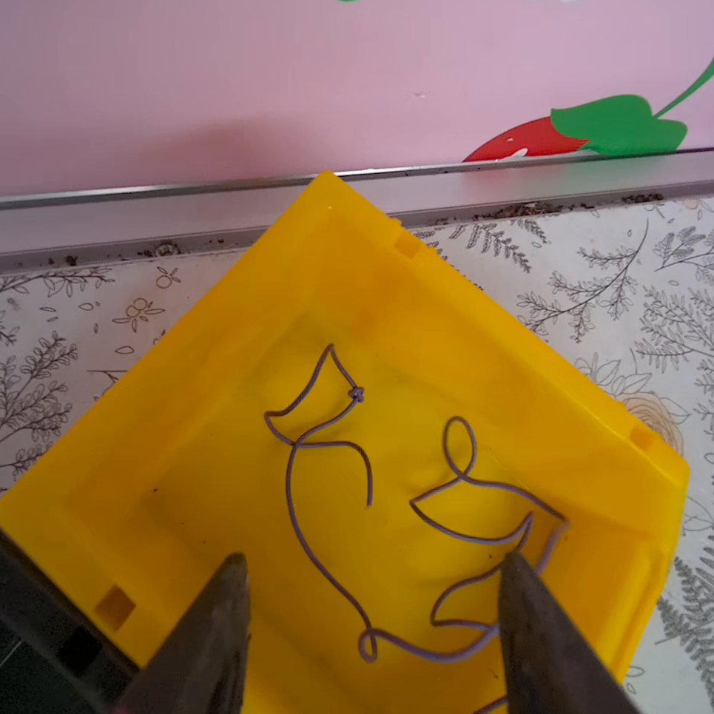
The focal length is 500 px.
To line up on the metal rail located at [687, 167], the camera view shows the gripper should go up.
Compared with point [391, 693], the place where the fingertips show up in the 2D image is higher.
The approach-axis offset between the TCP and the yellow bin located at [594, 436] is 0.06m.
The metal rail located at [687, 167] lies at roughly 0.32m from the camera.
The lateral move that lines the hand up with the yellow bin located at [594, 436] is 0.07m right.
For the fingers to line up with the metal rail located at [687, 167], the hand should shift 0.20m right.
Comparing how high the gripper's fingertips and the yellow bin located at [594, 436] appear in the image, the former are lower.
